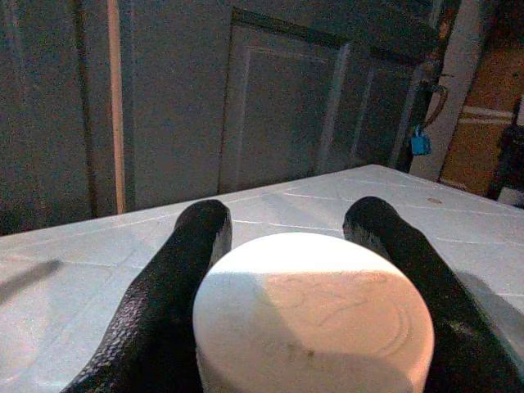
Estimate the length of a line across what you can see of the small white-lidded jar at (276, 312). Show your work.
True span ≈ 4.1 cm
Edges: (193, 312), (429, 312)
Apparent span = 429 - 193 = 236 px
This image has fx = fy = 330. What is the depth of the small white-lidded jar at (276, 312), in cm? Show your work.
Distance from the camera = focal length * true span / apparent span = 330 * 4.1 / 236 = 5.7 cm
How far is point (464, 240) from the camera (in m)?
0.432
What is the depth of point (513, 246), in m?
0.436
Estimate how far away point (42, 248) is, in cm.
29.1
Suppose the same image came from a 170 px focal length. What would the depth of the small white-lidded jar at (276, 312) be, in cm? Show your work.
Distance from the camera = focal length * true span / apparent span = 170 * 4.1 / 236 = 3.0 cm
